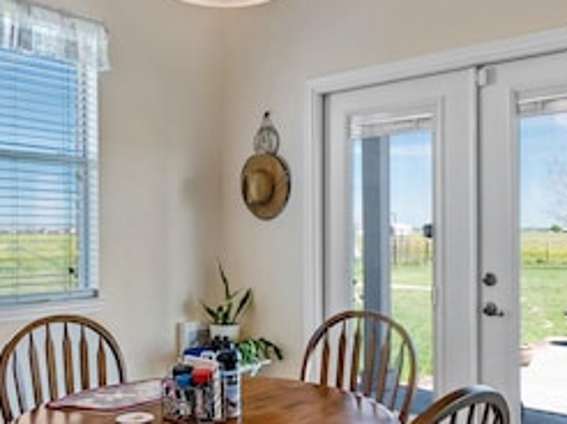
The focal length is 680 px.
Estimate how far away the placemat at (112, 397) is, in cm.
211.1
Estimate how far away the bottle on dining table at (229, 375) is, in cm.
188.5
